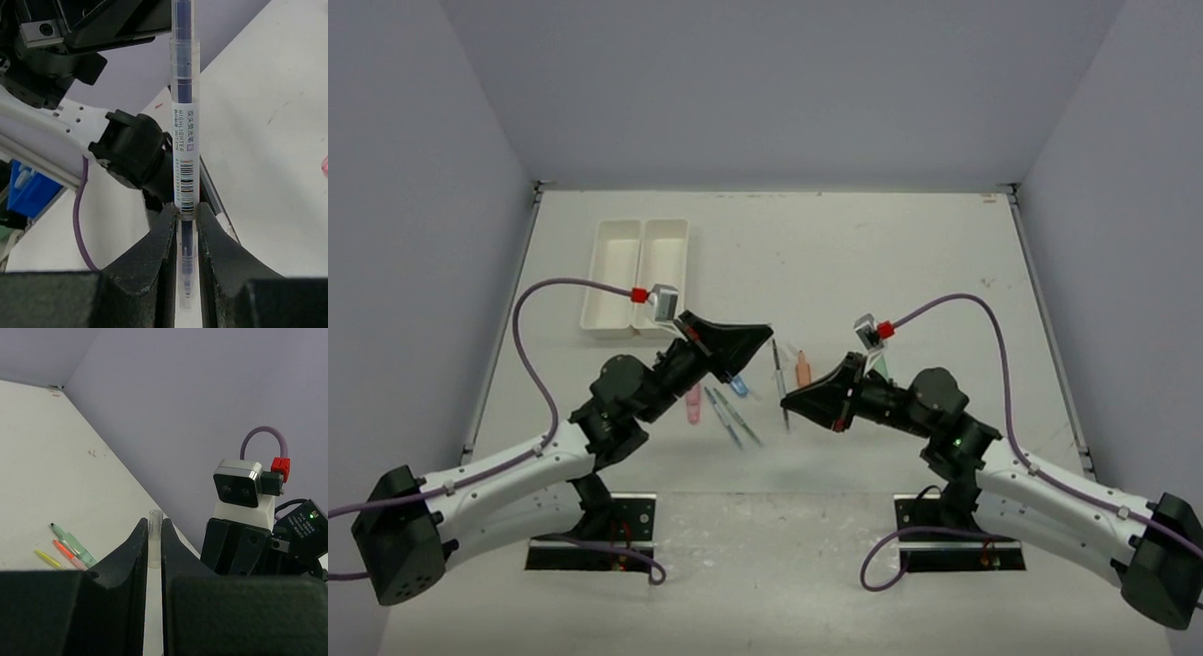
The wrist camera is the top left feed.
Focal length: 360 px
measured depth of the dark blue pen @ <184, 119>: 12.8 cm
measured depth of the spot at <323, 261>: 32.5 cm
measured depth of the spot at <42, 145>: 77.5 cm
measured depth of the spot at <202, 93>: 66.2 cm
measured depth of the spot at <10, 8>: 24.6 cm
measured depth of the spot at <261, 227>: 40.0 cm
